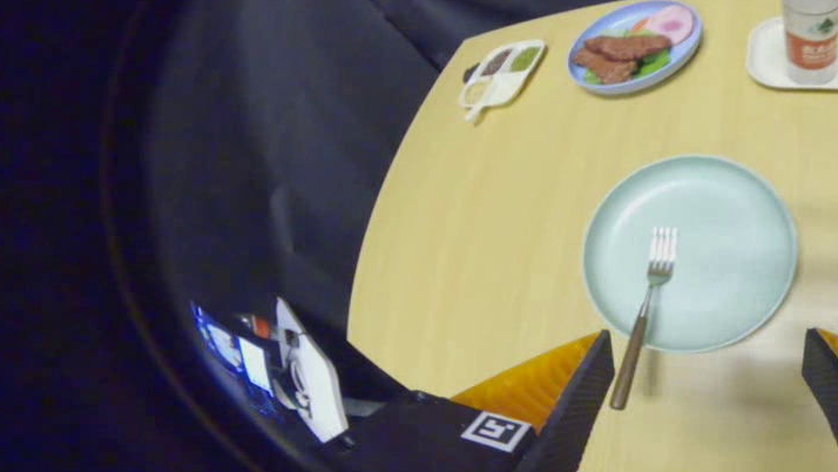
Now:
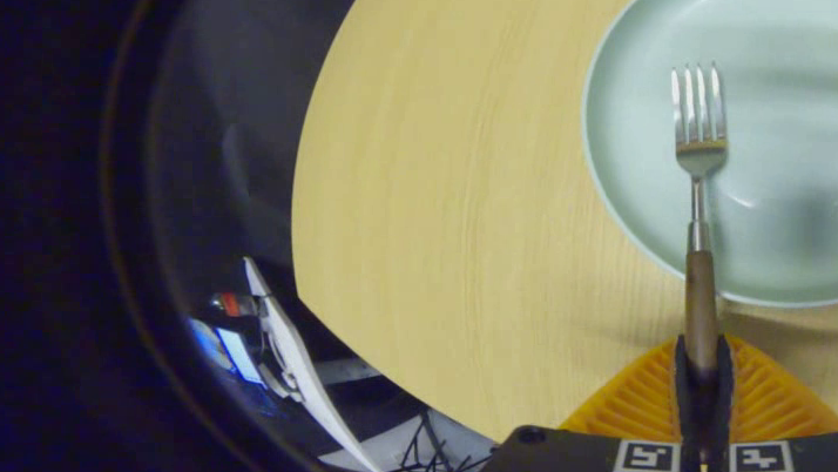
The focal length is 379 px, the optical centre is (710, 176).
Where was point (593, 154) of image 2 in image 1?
[589, 278]
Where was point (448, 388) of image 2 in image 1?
hidden
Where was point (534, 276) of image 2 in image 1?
[555, 339]
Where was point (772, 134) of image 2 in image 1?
[681, 270]
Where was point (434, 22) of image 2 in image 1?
[488, 172]
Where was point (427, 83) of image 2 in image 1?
[487, 218]
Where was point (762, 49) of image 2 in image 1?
[679, 222]
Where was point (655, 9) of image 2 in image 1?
[623, 198]
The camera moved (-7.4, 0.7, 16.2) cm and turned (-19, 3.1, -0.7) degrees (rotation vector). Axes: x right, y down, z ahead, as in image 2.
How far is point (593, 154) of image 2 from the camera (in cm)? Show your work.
Same point in image 1: (589, 278)
Lens distortion: too large to triangulate
Depth ≈ 16.4 cm
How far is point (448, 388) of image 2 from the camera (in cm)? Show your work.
Same point in image 1: hidden, so can't triangulate
Depth ≈ 18.2 cm
